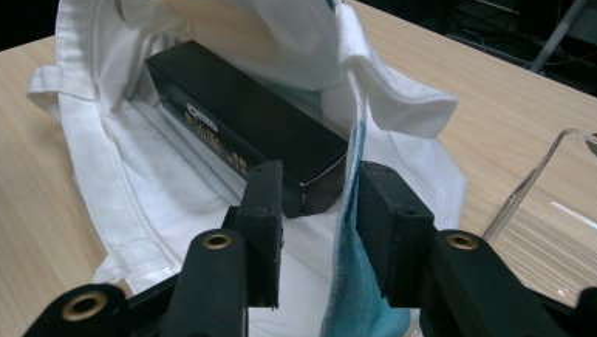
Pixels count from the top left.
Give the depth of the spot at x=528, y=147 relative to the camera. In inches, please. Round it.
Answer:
The camera is 12 inches from the spot at x=528, y=147.
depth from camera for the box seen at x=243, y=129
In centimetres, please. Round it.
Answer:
23 centimetres from the camera.
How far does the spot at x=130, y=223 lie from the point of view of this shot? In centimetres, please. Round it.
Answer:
21 centimetres or so.
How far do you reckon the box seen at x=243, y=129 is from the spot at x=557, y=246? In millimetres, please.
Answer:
They're about 240 millimetres apart.
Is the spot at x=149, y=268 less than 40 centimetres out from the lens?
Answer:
Yes
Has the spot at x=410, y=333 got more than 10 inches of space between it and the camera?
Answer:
No
